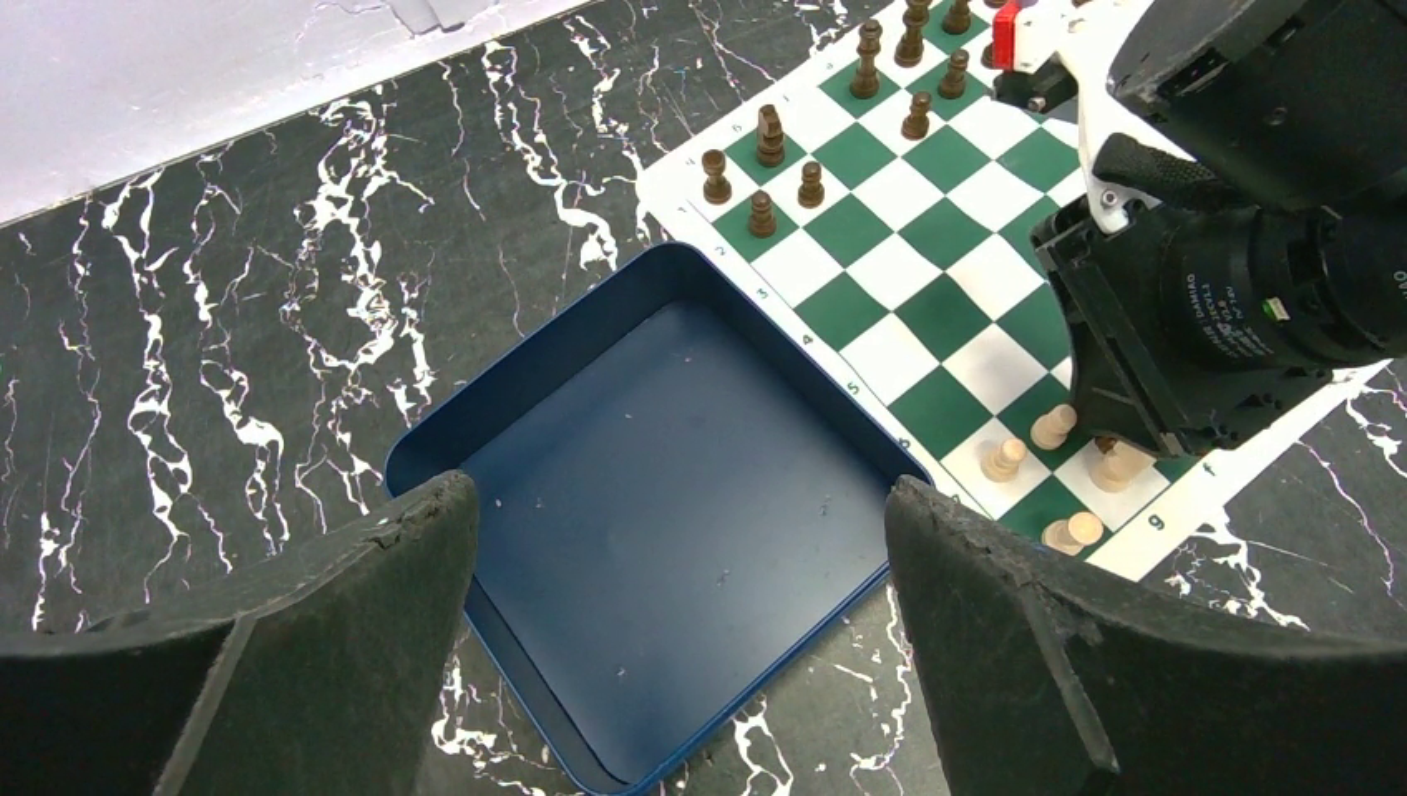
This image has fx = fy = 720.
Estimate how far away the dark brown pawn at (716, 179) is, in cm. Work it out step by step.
True span: about 3.1 cm
Opposite edges: (715, 149), (718, 202)
Span in the image = sqrt((718 - 715)^2 + (202 - 149)^2) = 53 px
Distance = focal length * true span / span in the image = 720 * 3.1 / 53 = 42.1 cm
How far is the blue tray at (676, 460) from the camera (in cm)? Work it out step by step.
True span: about 19.2 cm
Opposite edges: (504, 356), (784, 664)
Span in the image = sqrt((784 - 504)^2 + (664 - 356)^2) = 416 px
Distance = focal length * true span / span in the image = 720 * 19.2 / 416 = 33.2 cm
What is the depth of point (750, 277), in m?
0.398
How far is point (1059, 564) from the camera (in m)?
0.095
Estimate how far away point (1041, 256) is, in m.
0.246
